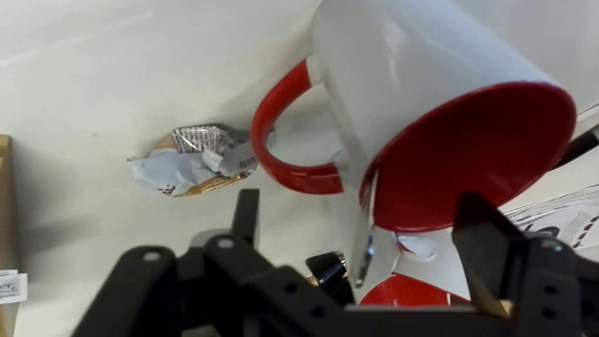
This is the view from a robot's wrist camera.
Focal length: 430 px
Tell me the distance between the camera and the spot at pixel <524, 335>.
About 80 mm.
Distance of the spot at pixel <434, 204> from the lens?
About 206 mm.
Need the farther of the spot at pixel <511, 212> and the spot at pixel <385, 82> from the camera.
The spot at pixel <511, 212>.
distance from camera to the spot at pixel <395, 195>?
About 203 mm.
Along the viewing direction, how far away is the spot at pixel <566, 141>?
About 178 mm.
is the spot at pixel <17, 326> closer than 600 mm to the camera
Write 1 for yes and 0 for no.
1
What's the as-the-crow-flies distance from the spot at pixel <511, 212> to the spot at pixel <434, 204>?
About 304 mm.
